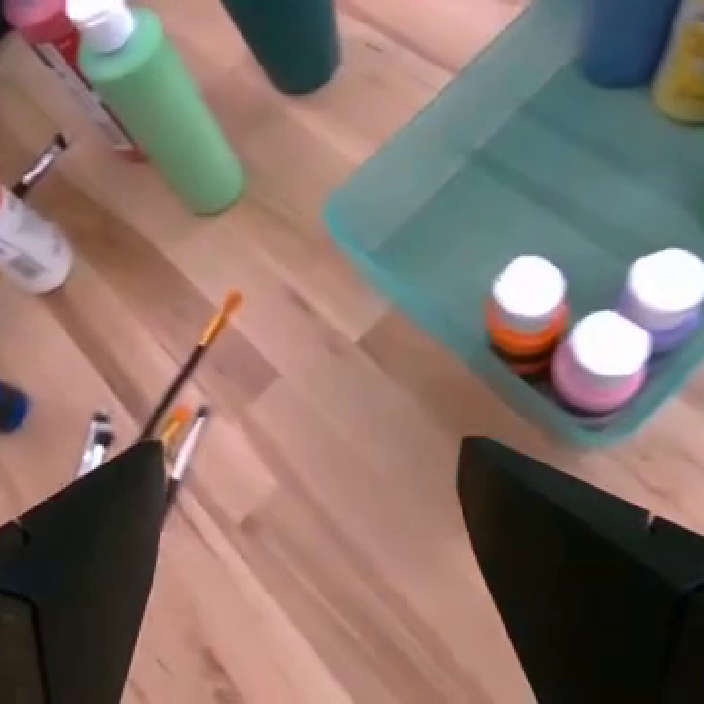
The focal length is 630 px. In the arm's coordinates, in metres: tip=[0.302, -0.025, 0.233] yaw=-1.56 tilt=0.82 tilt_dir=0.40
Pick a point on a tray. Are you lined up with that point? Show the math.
Tray: at (544, 167)
Where the gripper would land if it went straight down: (461, 556)
Error right in the image ~ 0.072 m
Error up in the image ~ 0.222 m
Image right, in the arm's axes = (cos(yaw), sin(yaw)) = (cos(-1.56), sin(-1.56)) = (0.011, -1.000)
Image up, in the arm's axes = (-sin(yaw), cos(yaw)) = (1.000, 0.011)
Move = error right * image right + error up * image up = 0.072 * (0.011, -1.000) + 0.222 * (1.000, 0.011) = (0.223, -0.070) m
Target = tip + move = (0.302, -0.025) + (0.223, -0.070) = (0.525, -0.095) m
Distance to move = sqrt(0.223**2 + (-0.070)**2) = 0.234 m
Lined up (within 0.02 m)? 0.234 >= 0.02, so no
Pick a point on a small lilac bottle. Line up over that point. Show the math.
Small lilac bottle: at (665, 294)
Where the gripper would land if it went straight down: (461, 556)
Error right in the image ~ 0.093 m
Error up in the image ~ 0.086 m
Image right, in the arm's axes = (cos(yaw), sin(yaw)) = (cos(-1.56), sin(-1.56)) = (0.011, -1.000)
Image up, in the arm's axes = (-sin(yaw), cos(yaw)) = (1.000, 0.011)
Move = error right * image right + error up * image up = 0.093 * (0.011, -1.000) + 0.086 * (1.000, 0.011) = (0.087, -0.092) m
Target = tip + move = (0.302, -0.025) + (0.087, -0.092) = (0.389, -0.117) m
Distance to move = sqrt(0.087**2 + (-0.092)**2) = 0.127 m
Lined up before the move (within 0.02 m)? 0.127 >= 0.02, so no
